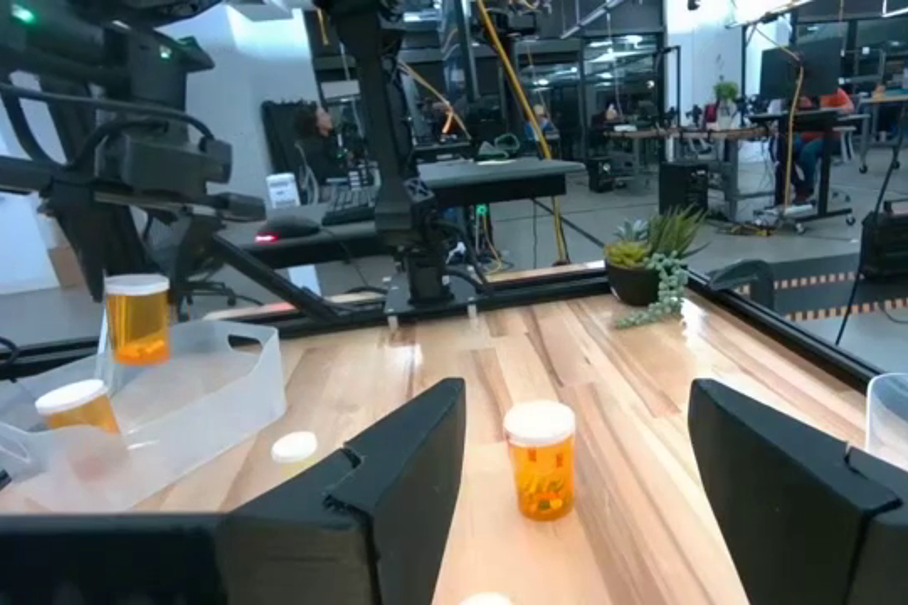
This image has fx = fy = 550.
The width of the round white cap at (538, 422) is 46 mm.
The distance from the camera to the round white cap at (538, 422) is 352 mm.
